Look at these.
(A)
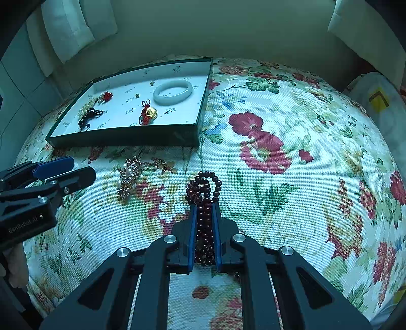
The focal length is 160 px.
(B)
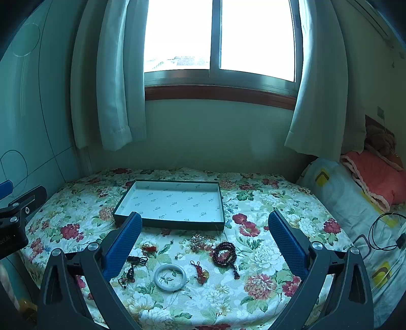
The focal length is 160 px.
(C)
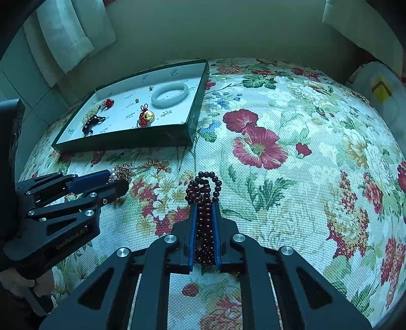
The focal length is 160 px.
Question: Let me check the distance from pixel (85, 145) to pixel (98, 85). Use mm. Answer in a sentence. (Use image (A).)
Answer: My estimate is 235mm.

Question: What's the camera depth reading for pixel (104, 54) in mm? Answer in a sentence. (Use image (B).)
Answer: The depth is 385mm.

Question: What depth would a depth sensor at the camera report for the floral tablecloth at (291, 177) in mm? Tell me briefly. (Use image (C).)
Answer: 141mm, roughly.

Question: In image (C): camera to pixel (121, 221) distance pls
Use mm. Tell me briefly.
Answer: 143mm from the camera.

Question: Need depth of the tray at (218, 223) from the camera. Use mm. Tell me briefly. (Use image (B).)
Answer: Around 398mm.

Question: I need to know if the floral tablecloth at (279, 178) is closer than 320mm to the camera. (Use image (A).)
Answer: Yep

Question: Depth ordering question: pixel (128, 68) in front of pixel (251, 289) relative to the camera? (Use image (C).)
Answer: Nope

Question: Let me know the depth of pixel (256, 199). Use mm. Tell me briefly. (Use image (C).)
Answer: 136mm.

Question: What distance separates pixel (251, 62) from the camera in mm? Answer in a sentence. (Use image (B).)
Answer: The camera is 707mm from pixel (251, 62).

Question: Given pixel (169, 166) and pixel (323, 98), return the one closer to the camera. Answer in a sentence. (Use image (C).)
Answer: It's pixel (169, 166).

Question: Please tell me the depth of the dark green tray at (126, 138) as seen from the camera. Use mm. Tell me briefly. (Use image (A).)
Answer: Close to 176mm.

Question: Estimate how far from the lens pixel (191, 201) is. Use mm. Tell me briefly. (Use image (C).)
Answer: Looks like 132mm.

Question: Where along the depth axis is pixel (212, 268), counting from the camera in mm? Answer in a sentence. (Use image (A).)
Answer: Pixel (212, 268) sits about 112mm away.

